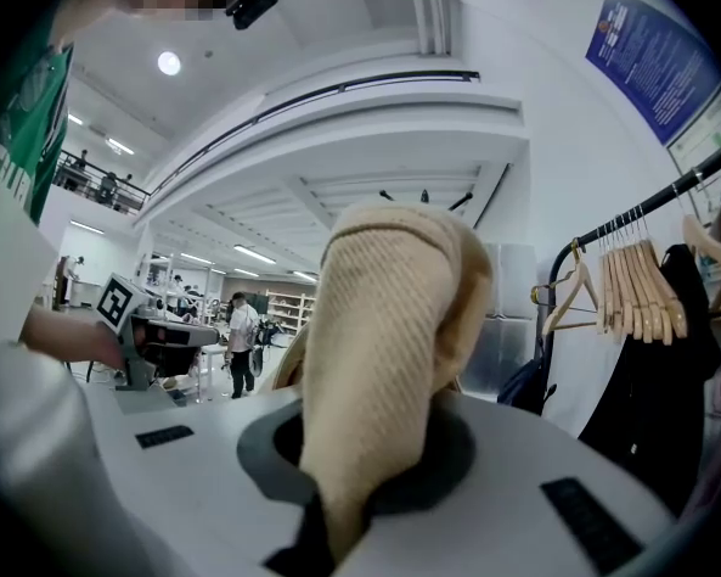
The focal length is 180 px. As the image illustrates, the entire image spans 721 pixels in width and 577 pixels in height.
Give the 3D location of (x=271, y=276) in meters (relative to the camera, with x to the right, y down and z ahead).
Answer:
(-2.995, -0.377, 5.852)

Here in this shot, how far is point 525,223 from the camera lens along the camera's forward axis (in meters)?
0.834

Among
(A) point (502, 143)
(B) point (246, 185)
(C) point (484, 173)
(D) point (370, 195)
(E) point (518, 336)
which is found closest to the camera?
(E) point (518, 336)

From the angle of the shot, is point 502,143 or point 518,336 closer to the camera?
point 518,336

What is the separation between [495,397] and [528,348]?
24.8 centimetres

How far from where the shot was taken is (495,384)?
622 millimetres

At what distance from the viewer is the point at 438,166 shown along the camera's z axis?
4.502 ft

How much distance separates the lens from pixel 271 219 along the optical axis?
112.04 inches

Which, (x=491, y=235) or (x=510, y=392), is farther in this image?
(x=491, y=235)

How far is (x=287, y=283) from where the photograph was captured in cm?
575.5

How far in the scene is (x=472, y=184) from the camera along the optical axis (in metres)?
1.479

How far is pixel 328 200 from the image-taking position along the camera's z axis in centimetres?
216.3

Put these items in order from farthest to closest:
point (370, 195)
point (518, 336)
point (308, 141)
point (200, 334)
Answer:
point (370, 195)
point (308, 141)
point (518, 336)
point (200, 334)

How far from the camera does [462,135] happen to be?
79.2 centimetres

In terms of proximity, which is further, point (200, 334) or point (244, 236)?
point (244, 236)

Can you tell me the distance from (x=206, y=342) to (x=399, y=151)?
1.376m

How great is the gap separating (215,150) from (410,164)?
2.071 m

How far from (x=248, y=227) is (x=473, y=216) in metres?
3.784

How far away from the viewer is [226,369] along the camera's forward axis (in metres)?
3.065

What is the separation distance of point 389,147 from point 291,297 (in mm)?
5416

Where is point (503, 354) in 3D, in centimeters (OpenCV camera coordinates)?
(59.6, 28.2, 62.8)

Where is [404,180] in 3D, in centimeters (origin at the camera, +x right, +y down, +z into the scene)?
(43.7, -107.8, 164.4)

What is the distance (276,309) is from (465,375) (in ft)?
20.408
